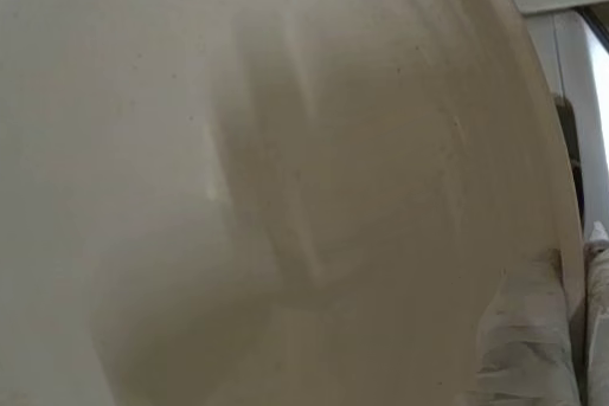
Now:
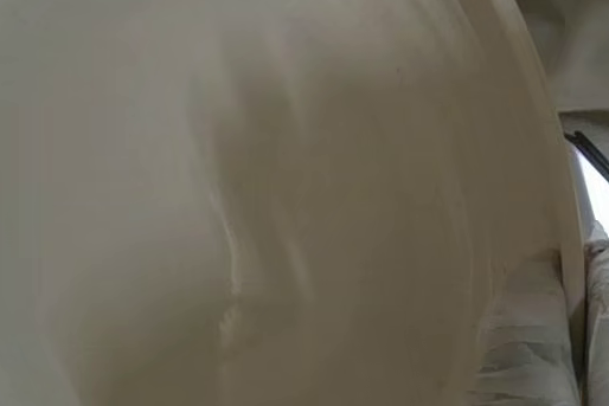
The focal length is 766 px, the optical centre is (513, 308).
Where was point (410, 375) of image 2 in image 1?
out of view
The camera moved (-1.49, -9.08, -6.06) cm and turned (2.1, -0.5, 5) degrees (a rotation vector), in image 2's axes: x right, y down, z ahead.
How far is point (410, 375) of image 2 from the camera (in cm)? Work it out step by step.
In image 1: out of view, so can't triangulate
Depth ≈ 17.7 cm
